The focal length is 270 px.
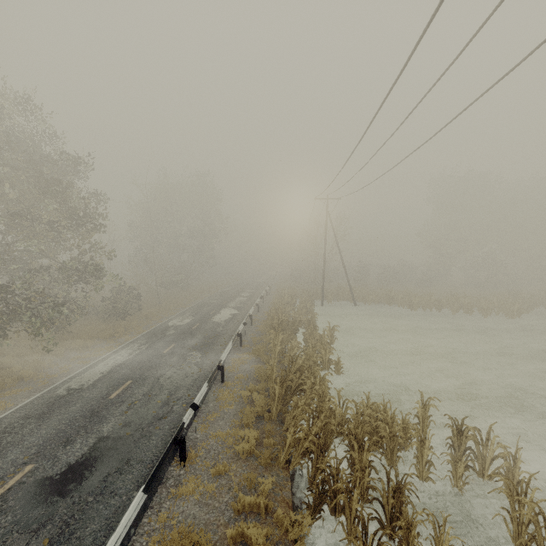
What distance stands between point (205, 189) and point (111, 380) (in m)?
33.0

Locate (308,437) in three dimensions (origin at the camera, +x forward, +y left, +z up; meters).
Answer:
(7.56, -0.98, -4.55)

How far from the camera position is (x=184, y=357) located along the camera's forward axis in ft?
51.7

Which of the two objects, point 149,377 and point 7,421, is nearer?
point 7,421

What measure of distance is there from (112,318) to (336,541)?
2549 centimetres

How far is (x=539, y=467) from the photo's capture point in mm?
8312

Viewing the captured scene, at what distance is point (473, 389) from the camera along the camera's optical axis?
42.8 ft

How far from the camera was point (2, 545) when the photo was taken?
5676 mm

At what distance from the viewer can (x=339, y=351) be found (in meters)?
18.4

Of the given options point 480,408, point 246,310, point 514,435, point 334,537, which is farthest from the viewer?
point 246,310

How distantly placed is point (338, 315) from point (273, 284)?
2329 centimetres

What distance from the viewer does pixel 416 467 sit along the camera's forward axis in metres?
7.50

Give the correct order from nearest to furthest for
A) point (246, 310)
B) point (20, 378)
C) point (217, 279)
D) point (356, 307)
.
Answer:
point (20, 378) < point (246, 310) < point (356, 307) < point (217, 279)

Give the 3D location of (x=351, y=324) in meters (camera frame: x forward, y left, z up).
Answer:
(24.48, -7.00, -4.63)

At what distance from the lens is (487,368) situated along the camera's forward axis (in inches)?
599

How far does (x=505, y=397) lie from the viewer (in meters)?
12.3

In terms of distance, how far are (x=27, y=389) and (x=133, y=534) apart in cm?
1083

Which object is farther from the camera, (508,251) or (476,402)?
(508,251)

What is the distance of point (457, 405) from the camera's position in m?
11.8

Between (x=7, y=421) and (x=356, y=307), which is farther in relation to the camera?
(x=356, y=307)

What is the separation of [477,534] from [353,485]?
3.40 m

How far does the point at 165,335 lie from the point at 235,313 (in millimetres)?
8024
